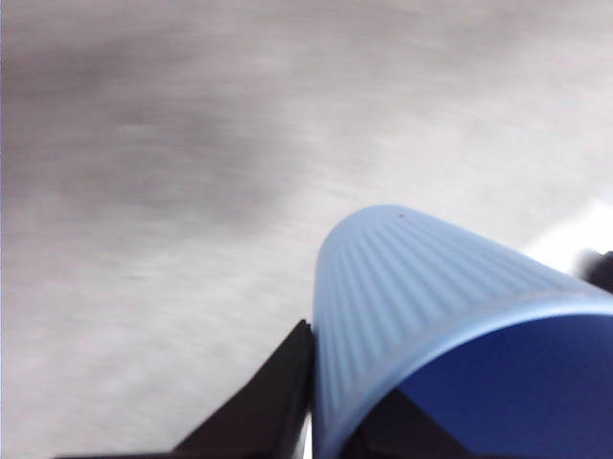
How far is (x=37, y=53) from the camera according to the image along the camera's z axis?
0.172 m

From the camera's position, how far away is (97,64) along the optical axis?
0.604 ft

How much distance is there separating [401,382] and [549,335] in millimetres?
47

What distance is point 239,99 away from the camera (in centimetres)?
22.3

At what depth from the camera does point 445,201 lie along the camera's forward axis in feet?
1.087

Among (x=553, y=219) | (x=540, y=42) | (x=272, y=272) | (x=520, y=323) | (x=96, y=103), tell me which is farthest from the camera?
(x=553, y=219)

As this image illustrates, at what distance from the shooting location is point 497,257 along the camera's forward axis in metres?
0.106

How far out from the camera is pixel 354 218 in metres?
0.236

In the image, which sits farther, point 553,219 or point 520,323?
point 553,219

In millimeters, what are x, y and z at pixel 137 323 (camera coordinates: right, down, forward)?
(-90, 47, 218)

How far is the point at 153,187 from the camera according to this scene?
0.208 metres

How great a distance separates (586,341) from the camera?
0.120 metres

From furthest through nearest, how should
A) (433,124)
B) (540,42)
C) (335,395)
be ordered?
(540,42), (433,124), (335,395)

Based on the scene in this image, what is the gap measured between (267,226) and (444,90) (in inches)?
6.36

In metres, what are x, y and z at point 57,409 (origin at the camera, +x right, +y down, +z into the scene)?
(-0.122, 0.085, 0.205)

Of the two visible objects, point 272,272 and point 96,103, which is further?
point 272,272

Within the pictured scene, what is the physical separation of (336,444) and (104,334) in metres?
0.172

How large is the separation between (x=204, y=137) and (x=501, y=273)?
167 millimetres

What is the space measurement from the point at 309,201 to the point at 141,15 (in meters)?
0.126

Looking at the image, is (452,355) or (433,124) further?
(433,124)

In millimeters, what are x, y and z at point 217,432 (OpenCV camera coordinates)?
(-17, 34, 73)

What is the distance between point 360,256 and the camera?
12.9cm
